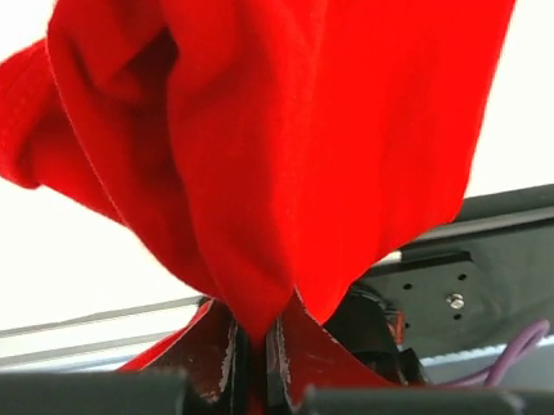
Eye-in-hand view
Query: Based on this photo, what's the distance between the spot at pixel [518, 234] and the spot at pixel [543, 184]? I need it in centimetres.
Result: Around 3.9 centimetres.
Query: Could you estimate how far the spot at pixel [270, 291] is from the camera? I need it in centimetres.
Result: Around 11.1 centimetres.
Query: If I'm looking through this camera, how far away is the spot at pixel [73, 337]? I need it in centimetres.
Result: Around 36.4 centimetres.
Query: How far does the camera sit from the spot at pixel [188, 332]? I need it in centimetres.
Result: Around 9.4 centimetres.
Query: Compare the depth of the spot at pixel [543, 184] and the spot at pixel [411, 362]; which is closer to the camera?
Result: The spot at pixel [411, 362].
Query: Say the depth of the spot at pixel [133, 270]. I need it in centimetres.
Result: Around 32.1 centimetres.
